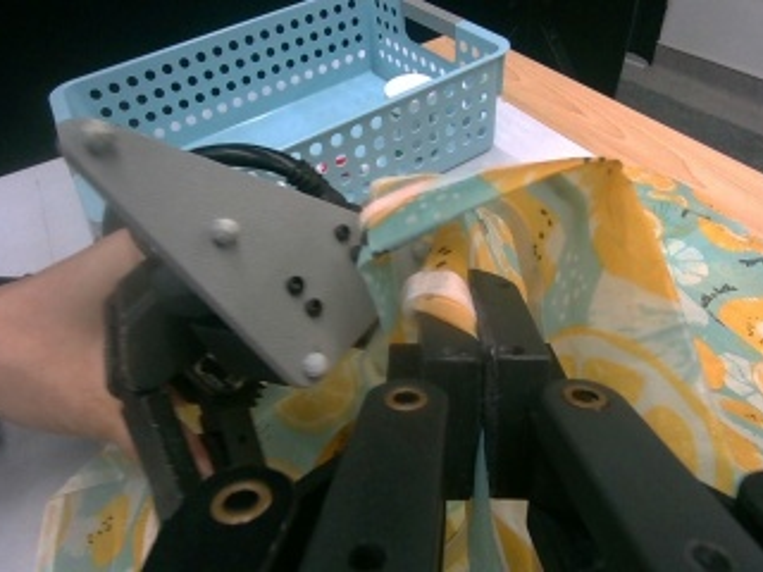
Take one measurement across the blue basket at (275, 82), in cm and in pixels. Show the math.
Real size ~ 32.8 cm
Opposite edges: (51, 101), (494, 101)
Size in the image = 494 - 51 = 443 px
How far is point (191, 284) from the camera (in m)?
0.12
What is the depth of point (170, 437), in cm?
14.9
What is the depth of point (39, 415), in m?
0.19
